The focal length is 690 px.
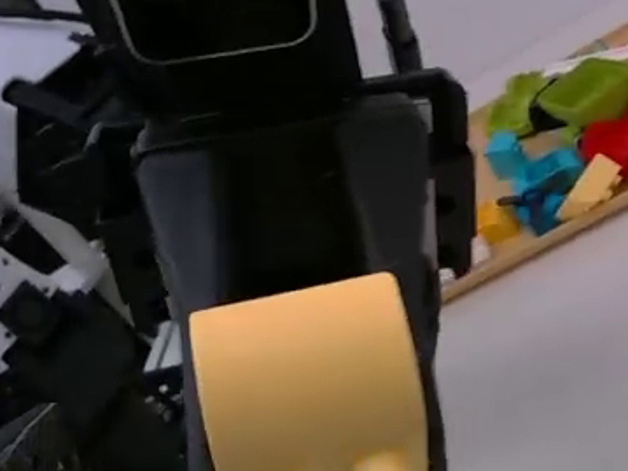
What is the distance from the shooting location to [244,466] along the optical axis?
0.105 metres

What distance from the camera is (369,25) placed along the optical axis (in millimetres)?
812

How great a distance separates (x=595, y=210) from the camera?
48.8 cm

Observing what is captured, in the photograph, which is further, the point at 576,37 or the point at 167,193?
the point at 576,37

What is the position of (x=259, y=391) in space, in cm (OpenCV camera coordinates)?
(-0.8, 2.3, 10.3)

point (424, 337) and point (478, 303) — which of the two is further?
point (478, 303)

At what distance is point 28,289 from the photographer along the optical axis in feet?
1.404

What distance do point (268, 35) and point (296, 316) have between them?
6.8cm

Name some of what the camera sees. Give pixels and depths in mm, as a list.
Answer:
- block [312, 407]: 104 mm

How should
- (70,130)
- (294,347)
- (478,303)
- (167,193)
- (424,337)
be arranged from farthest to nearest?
(478,303) → (70,130) → (167,193) → (424,337) → (294,347)

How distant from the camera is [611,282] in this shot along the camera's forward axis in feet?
1.471

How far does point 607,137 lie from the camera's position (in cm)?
51.7

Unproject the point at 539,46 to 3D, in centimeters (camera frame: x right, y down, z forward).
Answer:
(27.2, -22.7, 79.8)

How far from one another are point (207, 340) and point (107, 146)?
0.092m

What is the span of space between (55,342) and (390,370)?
1.219 feet

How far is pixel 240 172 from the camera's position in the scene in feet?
0.521

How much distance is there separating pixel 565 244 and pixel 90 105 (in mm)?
366

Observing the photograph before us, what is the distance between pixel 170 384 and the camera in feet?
1.840
